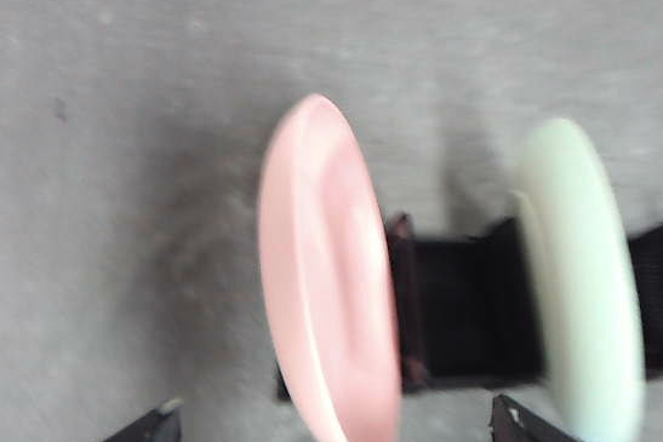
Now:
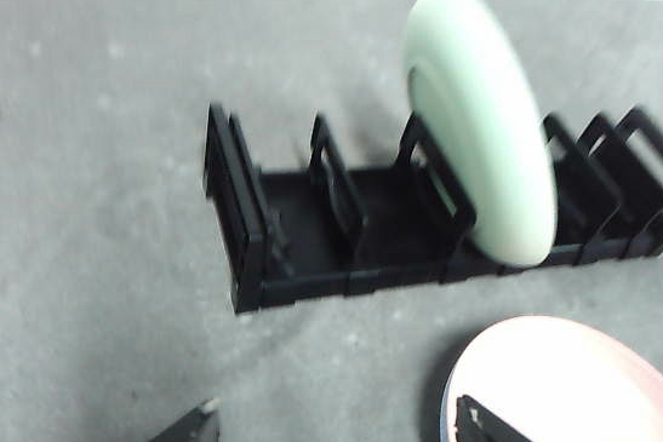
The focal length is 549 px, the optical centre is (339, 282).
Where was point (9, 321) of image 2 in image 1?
[58, 392]
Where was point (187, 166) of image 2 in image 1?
[254, 207]
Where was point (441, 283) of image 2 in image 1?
[488, 388]
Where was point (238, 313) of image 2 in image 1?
[278, 403]
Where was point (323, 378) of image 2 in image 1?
out of view
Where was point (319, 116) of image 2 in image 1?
[405, 215]
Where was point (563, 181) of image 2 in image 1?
[655, 283]
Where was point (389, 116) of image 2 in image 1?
[488, 151]
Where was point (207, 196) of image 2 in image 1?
hidden
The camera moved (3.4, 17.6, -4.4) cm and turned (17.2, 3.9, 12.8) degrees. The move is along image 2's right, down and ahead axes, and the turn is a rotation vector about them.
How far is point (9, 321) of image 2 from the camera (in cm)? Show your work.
In image 1: (58, 392)
Lens distortion: small
With the camera's turn undone = (58, 392) rotated by (-17.2, -3.9, -12.8) degrees = (23, 668)
Shift in y = 668 - 321 = 347 px
Pixels from centre = 668 - 282 = 386 px
Depth = (focal length * move down - pixels from centre * move ahead) / shift = (549 * 17.6 - 386 * (-4.4)) / 347 = (9662.4 - (-1698.4)) / 347 = 11360.8 / 347 = 32.7 cm
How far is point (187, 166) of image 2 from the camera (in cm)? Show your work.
In image 1: (254, 207)
Lens distortion: small
With the camera's turn undone = (254, 207) rotated by (-17.2, -3.9, -12.8) degrees = (218, 398)
Shift in y = 398 - 166 = 232 px
Pixels from centre = 398 - 282 = 116 px
Depth = (focal length * move down - pixels from centre * move ahead) / shift = (549 * 17.6 - 116 * (-4.4)) / 232 = (9662.4 - (-510.4)) / 232 = 10172.8 / 232 = 43.8 cm
